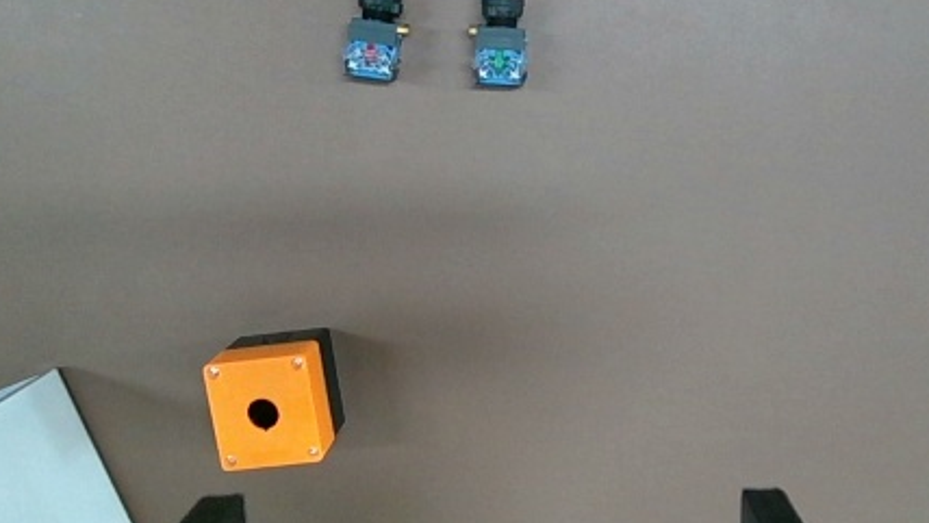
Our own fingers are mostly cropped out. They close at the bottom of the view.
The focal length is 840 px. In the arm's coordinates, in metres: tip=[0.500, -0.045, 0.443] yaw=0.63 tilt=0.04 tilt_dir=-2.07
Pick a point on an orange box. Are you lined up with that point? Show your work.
Orange box: pixel (272, 383)
Going straight down, the gripper lands at: (553, 200)
Error right in the image ≈ -0.190 m
Error up in the image ≈ -0.114 m
Image right, in the arm's axes = (cos(yaw), sin(yaw)) = (cos(0.63), sin(0.63)) = (0.808, 0.589)
Image up, in the arm's axes = (-sin(yaw), cos(yaw)) = (-0.589, 0.808)
Move = error right × image right + error up × image up = -0.190 × (0.808, 0.589) + (-0.114) × (-0.589, 0.808) = (-0.086, -0.204) m
Target = tip + move = (0.500, -0.045) + (-0.086, -0.204) = (0.414, -0.249) m
Distance to move = √((-0.086)² + (-0.204)²) = 0.221 m
Lined up (within 0.02 m)? 0.221 ≥ 0.02, so no
